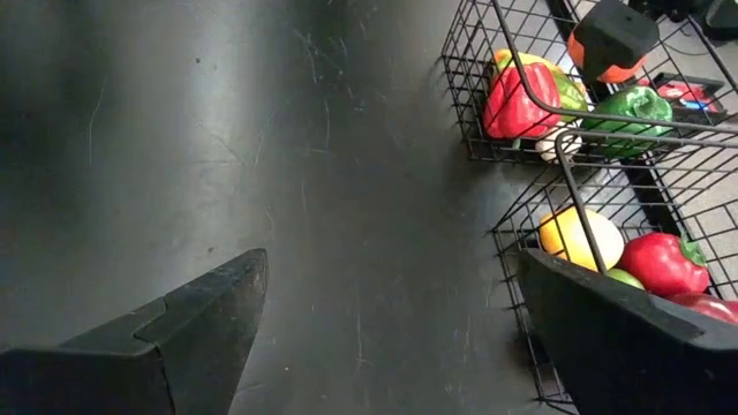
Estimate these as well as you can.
(1) The spot at (129, 380) or the spot at (519, 376): which one is farther away from the camera?
Solution: the spot at (519, 376)
(2) How far into the scene is the spot at (608, 157), counting from the camera?
Solution: approx. 46.1 cm
(3) Verify: the spot at (599, 150) has smaller depth from the camera than the spot at (474, 387). Reply YES or NO.
Solution: NO
